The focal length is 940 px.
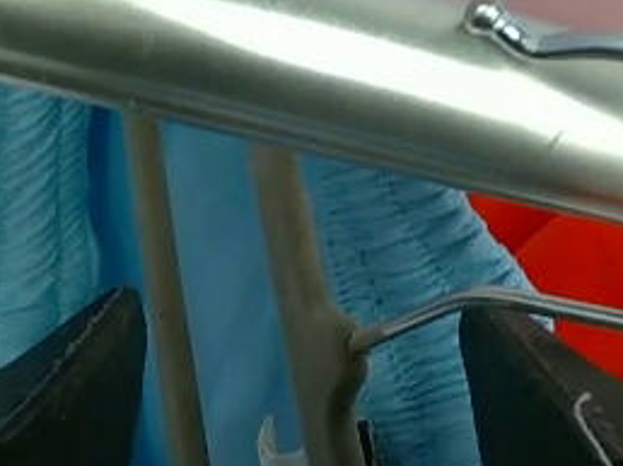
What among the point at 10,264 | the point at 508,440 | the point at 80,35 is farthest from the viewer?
the point at 10,264

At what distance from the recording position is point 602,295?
1.281 feet

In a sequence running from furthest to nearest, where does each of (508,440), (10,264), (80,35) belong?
(10,264), (508,440), (80,35)

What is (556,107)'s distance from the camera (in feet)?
0.317

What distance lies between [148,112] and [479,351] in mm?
72

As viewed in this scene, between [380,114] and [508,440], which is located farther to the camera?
[508,440]

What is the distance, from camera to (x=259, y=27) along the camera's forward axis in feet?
0.288

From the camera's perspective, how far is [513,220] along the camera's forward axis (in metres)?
0.459

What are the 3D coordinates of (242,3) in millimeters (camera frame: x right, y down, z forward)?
(-6, -21, 87)

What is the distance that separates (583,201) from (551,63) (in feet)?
0.053

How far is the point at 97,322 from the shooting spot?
128 mm

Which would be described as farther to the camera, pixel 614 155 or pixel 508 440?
pixel 508 440

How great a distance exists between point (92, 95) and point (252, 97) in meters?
0.015

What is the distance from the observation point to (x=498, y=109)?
95 mm

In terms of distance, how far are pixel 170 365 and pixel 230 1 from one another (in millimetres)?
100

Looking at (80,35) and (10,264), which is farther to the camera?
(10,264)

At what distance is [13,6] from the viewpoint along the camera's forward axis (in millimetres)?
82

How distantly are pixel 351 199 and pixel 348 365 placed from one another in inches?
1.18

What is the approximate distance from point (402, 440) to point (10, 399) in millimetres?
86

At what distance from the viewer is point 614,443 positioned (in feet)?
0.288

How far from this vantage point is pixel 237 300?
0.174m

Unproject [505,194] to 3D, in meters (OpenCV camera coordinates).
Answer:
(0.021, -0.004, 0.102)

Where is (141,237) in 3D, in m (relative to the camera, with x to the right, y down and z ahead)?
(-0.032, 0.001, 0.178)
